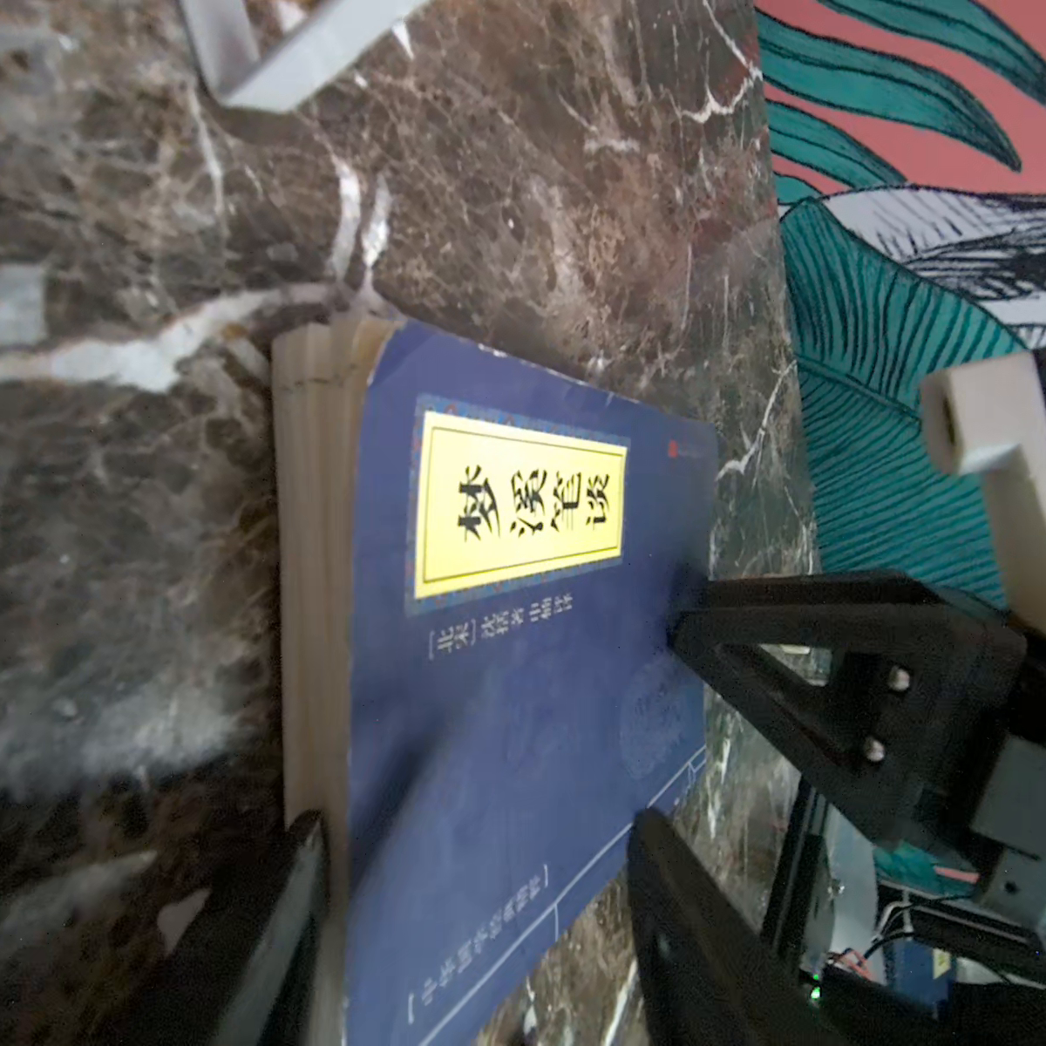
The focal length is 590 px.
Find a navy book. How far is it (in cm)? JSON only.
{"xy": [529, 492], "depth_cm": 13.2}
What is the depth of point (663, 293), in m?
0.241
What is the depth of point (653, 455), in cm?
18.6
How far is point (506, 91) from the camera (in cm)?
16.0
